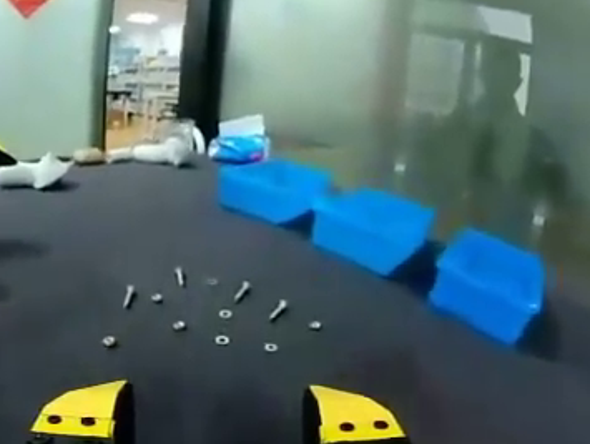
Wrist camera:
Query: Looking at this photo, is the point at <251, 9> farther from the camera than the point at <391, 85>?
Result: yes
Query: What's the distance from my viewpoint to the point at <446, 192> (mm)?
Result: About 602 mm.
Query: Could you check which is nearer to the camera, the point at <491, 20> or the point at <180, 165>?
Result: The point at <491, 20> is closer.
